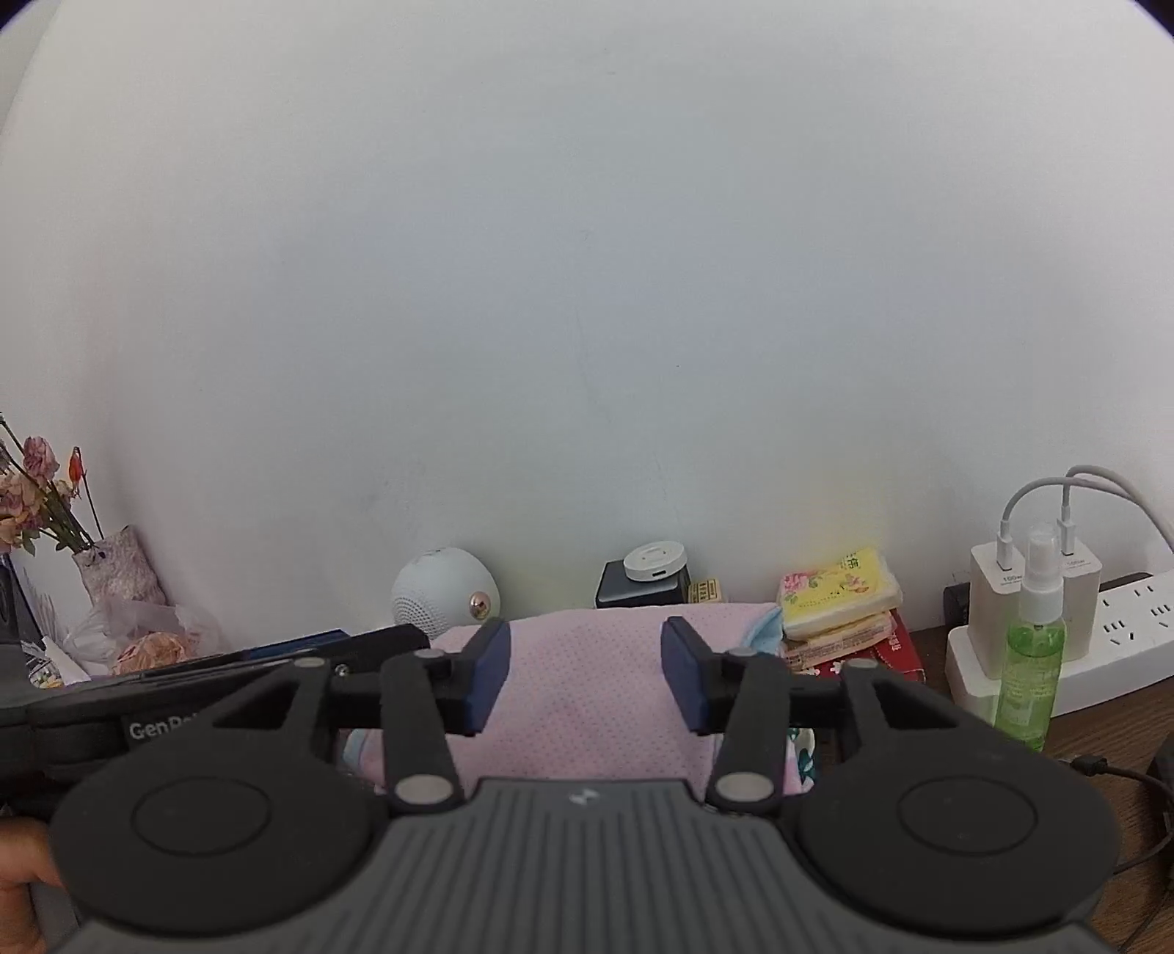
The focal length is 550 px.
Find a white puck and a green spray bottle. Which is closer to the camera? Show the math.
White puck: at (646, 577), depth ~ 32.5 cm
Green spray bottle: at (1032, 654), depth ~ 17.8 cm
Compare the depths: 17.8 < 32.5
Answer: green spray bottle
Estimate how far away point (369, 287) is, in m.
0.38
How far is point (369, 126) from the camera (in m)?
0.34
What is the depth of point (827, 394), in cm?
30.1
